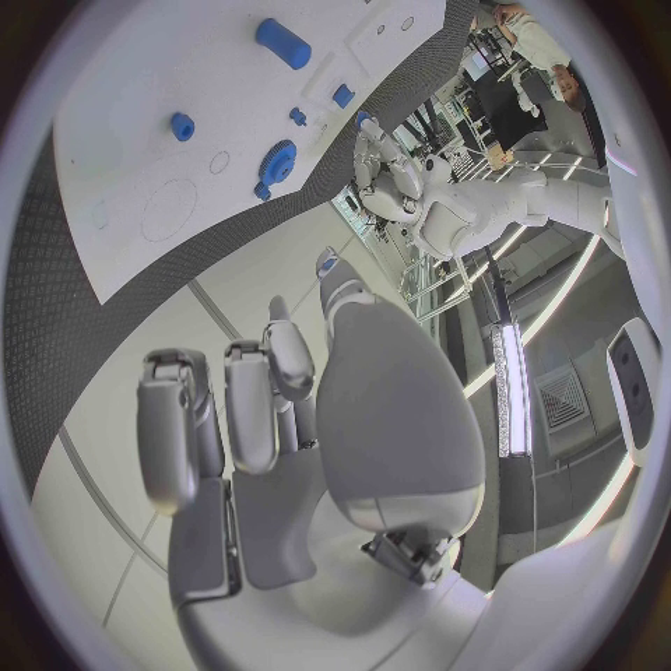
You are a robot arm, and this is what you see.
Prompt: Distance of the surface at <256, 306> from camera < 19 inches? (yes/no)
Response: No

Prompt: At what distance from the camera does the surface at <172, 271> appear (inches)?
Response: I'd say 8 inches.

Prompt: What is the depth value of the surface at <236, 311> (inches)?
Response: It's 39 inches away.

